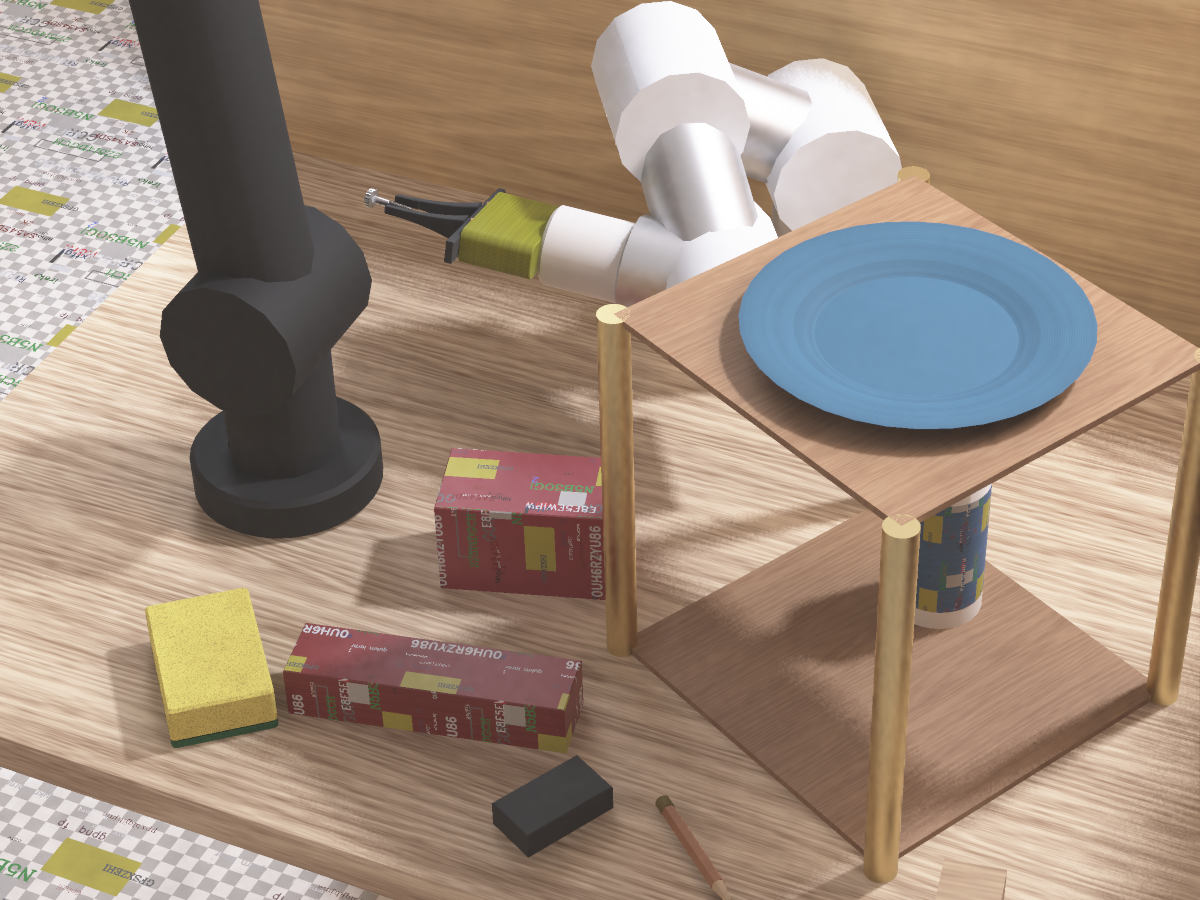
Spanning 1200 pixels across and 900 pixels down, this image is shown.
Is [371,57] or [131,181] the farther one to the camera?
[131,181]

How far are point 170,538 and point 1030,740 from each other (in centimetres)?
63.9

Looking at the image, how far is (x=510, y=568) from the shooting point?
1.824 m

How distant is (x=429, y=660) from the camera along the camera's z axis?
1729 mm

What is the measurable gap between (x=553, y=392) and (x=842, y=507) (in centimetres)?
26.0

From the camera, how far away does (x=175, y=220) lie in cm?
389.7

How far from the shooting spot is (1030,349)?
1.567 metres

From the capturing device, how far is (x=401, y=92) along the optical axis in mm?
2221

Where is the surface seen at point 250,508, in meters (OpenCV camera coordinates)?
(-0.252, 0.042, 1.874)

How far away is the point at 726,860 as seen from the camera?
163.6 centimetres

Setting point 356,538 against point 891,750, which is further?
point 356,538

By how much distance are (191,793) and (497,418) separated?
0.436 metres

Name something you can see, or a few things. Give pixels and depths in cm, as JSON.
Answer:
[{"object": "bolt", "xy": [375, 199], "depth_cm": 191.6}, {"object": "box", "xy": [552, 805], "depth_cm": 164.9}]

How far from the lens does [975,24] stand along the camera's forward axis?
194.6cm

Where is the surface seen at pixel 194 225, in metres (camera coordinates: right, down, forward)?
(-0.277, -0.153, 1.776)

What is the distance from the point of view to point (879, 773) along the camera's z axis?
1.560 meters

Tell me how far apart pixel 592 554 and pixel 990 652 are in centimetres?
28.1

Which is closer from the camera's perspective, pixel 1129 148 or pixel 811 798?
pixel 811 798
